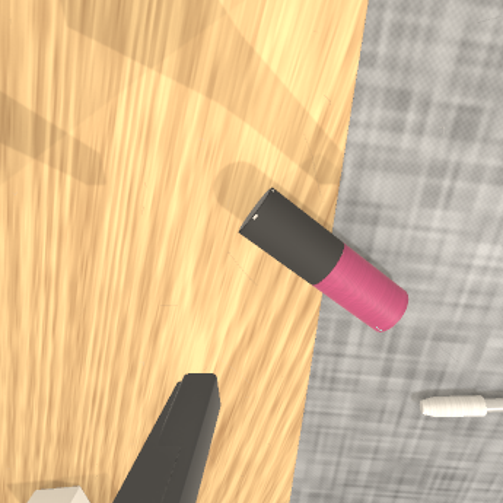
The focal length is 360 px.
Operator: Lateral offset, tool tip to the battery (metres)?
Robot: Left: 0.008 meters.
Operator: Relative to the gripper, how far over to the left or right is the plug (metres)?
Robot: Right: 0.063 meters.
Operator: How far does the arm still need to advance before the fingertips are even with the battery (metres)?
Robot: Approx. 0.052 meters.
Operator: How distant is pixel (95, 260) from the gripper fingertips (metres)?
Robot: Approx. 0.128 meters.
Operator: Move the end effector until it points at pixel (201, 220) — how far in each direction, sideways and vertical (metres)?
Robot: Left: 0.056 meters, up: 0.018 meters.
